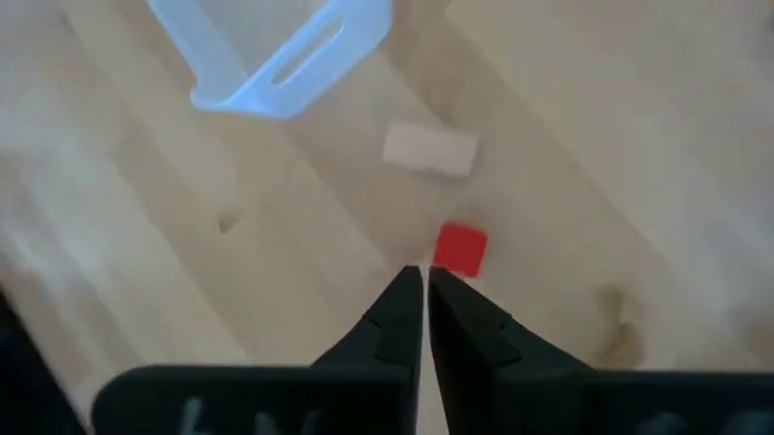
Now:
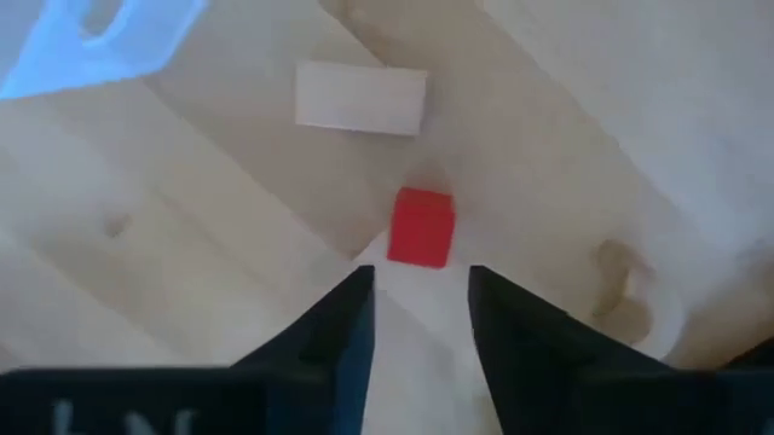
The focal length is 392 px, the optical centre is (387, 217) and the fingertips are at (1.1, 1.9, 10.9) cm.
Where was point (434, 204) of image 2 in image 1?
[470, 238]
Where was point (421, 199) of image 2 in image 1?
[460, 233]
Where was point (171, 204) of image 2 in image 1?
[272, 212]
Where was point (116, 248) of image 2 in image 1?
[221, 241]
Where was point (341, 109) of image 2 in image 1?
[416, 155]
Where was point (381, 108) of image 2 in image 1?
[443, 157]
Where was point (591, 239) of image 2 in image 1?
[596, 284]
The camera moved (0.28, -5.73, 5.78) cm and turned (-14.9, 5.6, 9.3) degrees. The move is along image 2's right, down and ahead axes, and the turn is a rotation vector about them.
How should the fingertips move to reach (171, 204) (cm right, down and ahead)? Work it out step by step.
Same point in image 1: (272, 212)
Lens distortion: small
With the camera's turn undone = (272, 212) rotated by (14.9, -5.6, -9.3) degrees = (217, 129)
Disparity in y = 129 − 204 = -75 px
Pixels from centre = 129 − 217 = -88 px
Depth = (focal length × move down − pixels from centre × move ahead) ÷ disparity = (392 × (-5.73) − (-88) × 5.78) ÷ (-75) = (-2246.16 − (-508.64)) ÷ (-75) = -1737.52 ÷ (-75) = 23.2 cm
Right of the camera = (x − centre x) × depth ÷ focal length = (171 − 387) × 23.2 ÷ 392 = -12.8 cm
Down from the camera = (y − centre y) × depth ÷ focal length = (204 − 217) × 23.2 ÷ 392 = -0.8 cm
Offset = (right, down, depth) − fingertips = (-12.8, -0.8, 23.2) − (1.1, 1.9, 10.9) = (-13.9, -2.7, 12.3) cm
Between the fingers? no
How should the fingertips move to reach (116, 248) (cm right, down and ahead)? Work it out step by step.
Same point in image 1: (221, 241)
Lens distortion: small
With the camera's turn undone = (221, 241) rotated by (14.9, -5.6, -9.3) degrees = (170, 169)
Disparity in y = 169 − 248 = -79 px
Pixels from centre = 169 − 217 = -48 px
Depth = (focal length × move down − pixels from centre × move ahead) ÷ disparity = (392 × (-5.73) − (-48) × 5.78) ÷ (-79) = (-2246.16 − (-277.44)) ÷ (-79) = -1968.72 ÷ (-79) = 24.9 cm
Right of the camera ≈ -17.4 cm
Down from the camera ≈ 2.0 cm
Offset = (right, down, depth) − fingertips = (-17.4, 2.0, 24.9) − (1.1, 1.9, 10.9) = (-18.5, 0.1, 14.0) cm
Between the fingers? no
